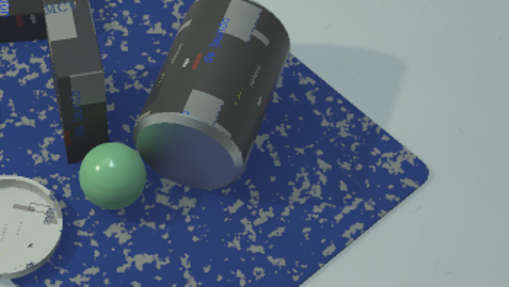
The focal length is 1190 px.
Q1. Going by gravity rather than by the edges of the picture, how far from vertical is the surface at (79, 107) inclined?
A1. ~0 deg

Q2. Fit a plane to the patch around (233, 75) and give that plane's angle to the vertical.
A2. ~66 deg

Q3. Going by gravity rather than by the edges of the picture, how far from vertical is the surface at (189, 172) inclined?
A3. ~0 deg

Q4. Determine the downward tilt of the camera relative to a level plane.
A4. ~54 deg

